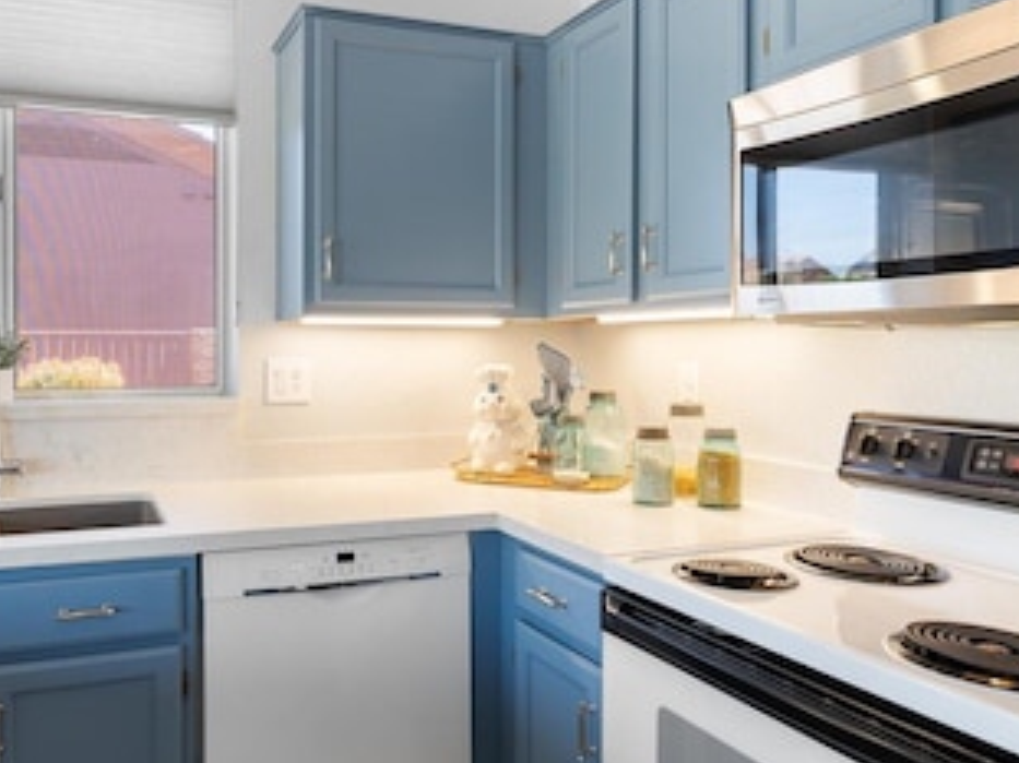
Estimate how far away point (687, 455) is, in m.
2.363
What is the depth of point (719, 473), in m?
2.139
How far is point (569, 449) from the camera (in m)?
2.532
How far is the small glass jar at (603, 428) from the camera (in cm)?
252.9
